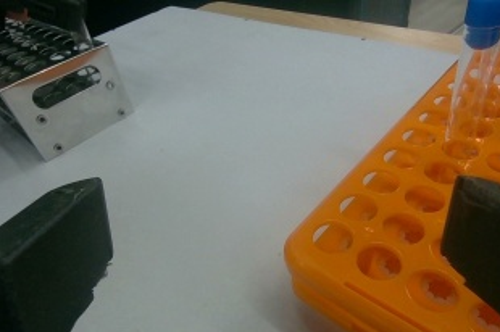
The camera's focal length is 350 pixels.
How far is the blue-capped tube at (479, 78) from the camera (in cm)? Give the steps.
True size ~ 1.7 cm
Edges: (456, 75), (494, 81)
Apparent size = sqrt((494 - 456)**2 + (81 - 75)**2) = 38 px
Distance from the camera = focal length * true size / apparent size = 350 * 1.7 / 38 = 15.7 cm
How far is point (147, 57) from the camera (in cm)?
48.1
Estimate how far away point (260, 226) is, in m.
0.233
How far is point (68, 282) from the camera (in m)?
0.071
